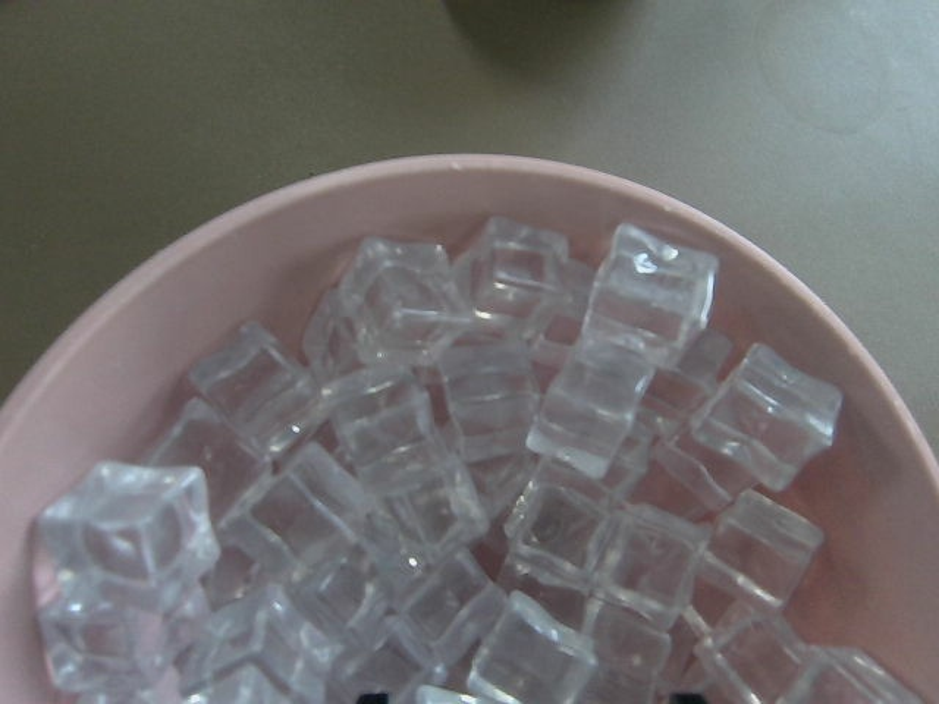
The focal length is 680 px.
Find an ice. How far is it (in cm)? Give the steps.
Position in the image: (266, 395)
Endpoints: (220, 349), (305, 434)
Apparent span = sqrt((305 - 220)^2 + (434 - 349)^2) = 120 px
Physical span: about 2.7 cm
Distance from the camera = focal length * physical span / apparent span = 680 * 2.7 / 120 = 15.3 cm
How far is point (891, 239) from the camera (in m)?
0.287
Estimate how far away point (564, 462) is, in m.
0.163
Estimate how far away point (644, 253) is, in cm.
15.1
